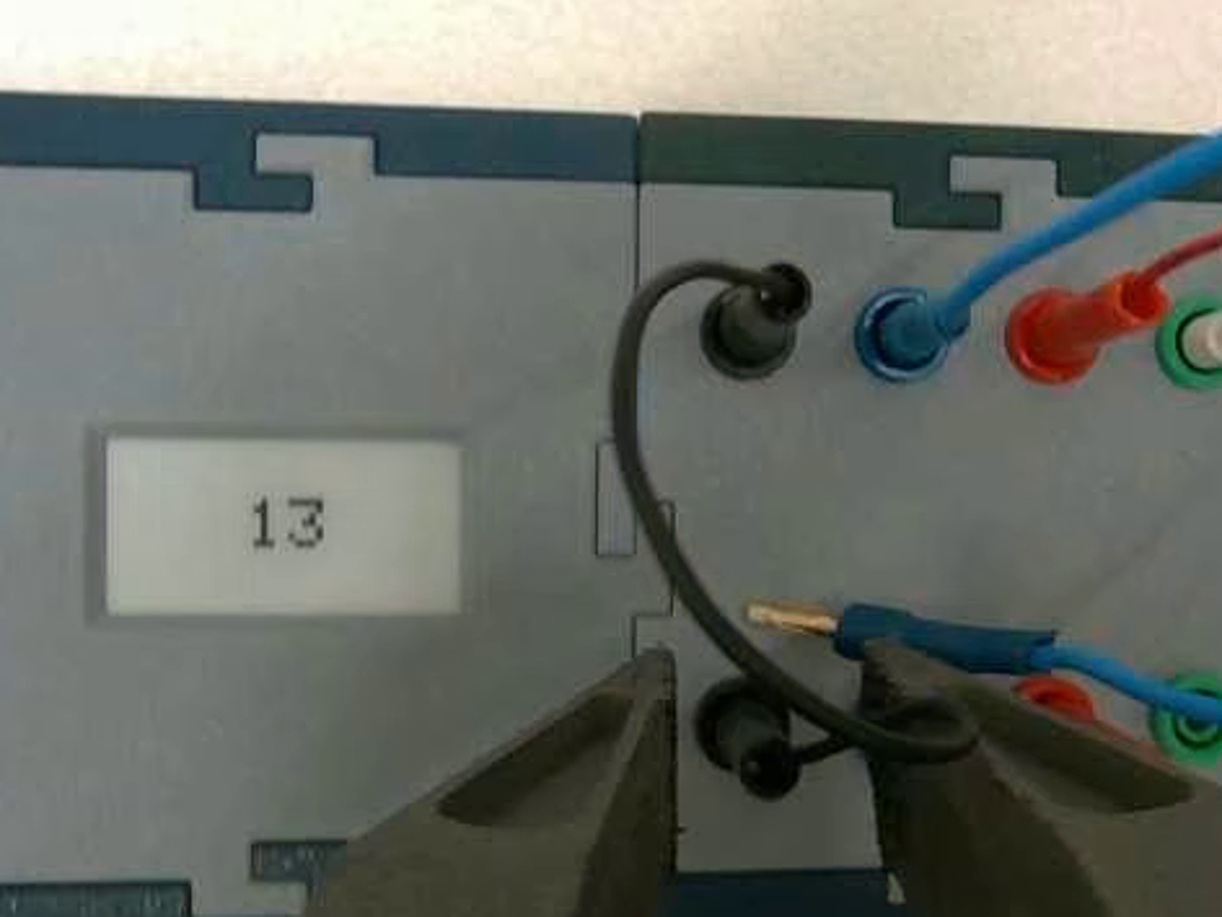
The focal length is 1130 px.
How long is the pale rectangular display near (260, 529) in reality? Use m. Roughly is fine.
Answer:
0.05 m
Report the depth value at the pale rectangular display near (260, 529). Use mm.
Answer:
157 mm
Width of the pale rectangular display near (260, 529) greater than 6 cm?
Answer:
no
